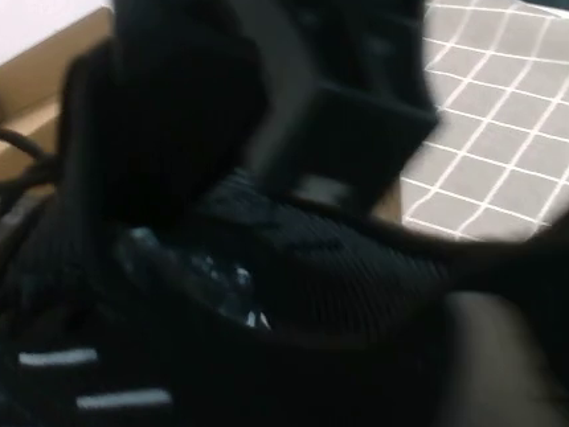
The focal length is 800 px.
| shallower of point (x=163, y=56) and point (x=532, y=48) | point (x=163, y=56) |
| point (x=503, y=222) or point (x=439, y=33) farther away | point (x=439, y=33) |
| range point (x=532, y=48) to point (x=503, y=222) (inches) | 9 |
| sensor-to-point (x=503, y=192) distance (inches) | 23 |
| point (x=477, y=138) / point (x=439, y=33) distance (inches) | 6 |
| depth at point (x=477, y=138) (inches) | 25 |
| range to point (x=537, y=189) (inches) | 23 |
